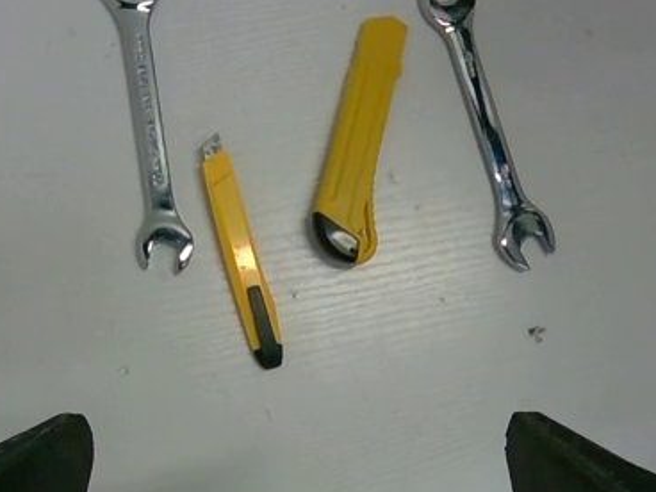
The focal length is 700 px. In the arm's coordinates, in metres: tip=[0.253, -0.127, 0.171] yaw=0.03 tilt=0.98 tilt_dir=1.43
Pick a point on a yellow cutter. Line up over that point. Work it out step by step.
Yellow cutter: pixel (341, 214)
Where the gripper would land: (221, 413)
Offset right in the picture ≈ 0.054 m
Offset up in the picture ≈ 0.090 m
Picture right, in the arm's axes = (cos(yaw), sin(yaw)) = (cos(0.03), sin(0.03)) = (1.000, 0.030)
Picture up, in the arm's axes = (-sin(yaw), cos(yaw)) = (-0.030, 1.000)
Move = offset right * picture right + offset up * picture up = 0.054 * (1.000, 0.030) + 0.090 * (-0.030, 1.000) = (0.051, 0.092) m
Goal = tip + move = (0.253, -0.127) + (0.051, 0.092) = (0.304, -0.035) m
Distance to move = sqrt(0.051^2 + 0.092^2) = 0.105 m
Lined up before moving (within 0.02 m)? 0.105 >= 0.02, so no
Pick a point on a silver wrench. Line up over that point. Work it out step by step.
Silver wrench: pixel (131, 0)
Where the gripper would land: (221, 413)
Offset right in the picture ≈ -0.041 m
Offset up in the picture ≈ 0.185 m
Picture right, in the arm's axes = (cos(yaw), sin(yaw)) = (cos(0.03), sin(0.03)) = (1.000, 0.030)
Picture up, in the arm's axes = (-sin(yaw), cos(yaw)) = (-0.030, 1.000)
Move = offset right * picture right + offset up * picture up = -0.041 * (1.000, 0.030) + 0.185 * (-0.030, 1.000) = (-0.047, 0.184) m
Goal = tip + move = (0.253, -0.127) + (-0.047, 0.184) = (0.206, 0.057) m
Distance to move = sqrt((-0.047)^2 + 0.184^2) = 0.190 m
Lined up before moving (within 0.02 m)? 0.190 >= 0.02, so no
